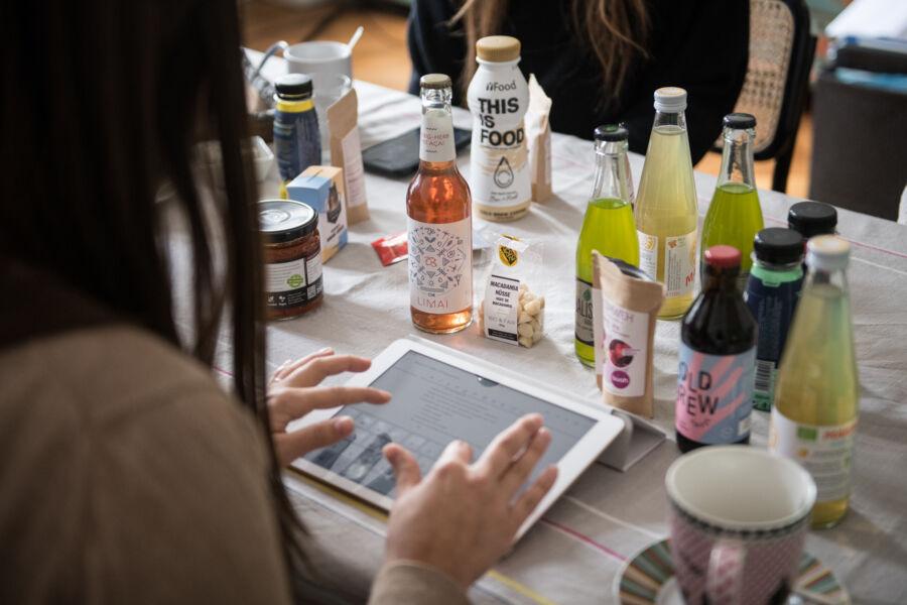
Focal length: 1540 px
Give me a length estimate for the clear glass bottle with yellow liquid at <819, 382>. That's around 0.21m.
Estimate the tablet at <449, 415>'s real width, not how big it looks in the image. That'd be about 0.17m.
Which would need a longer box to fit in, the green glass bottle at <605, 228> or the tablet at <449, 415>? the tablet
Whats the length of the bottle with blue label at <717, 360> Best guess, 0.15m.
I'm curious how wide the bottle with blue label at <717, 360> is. That'd be about 0.06m.
